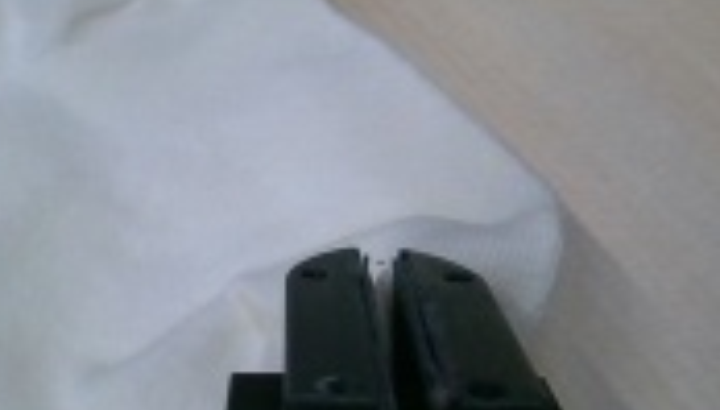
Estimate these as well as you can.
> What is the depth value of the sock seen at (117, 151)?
13.6 cm
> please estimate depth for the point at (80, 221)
12.8 cm
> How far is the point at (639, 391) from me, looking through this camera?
12.2 cm
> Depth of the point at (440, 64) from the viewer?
14.9 cm
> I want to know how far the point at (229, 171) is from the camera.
12.9 cm
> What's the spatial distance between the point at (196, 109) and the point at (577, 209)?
5.9 cm
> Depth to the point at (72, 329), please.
11.5 cm
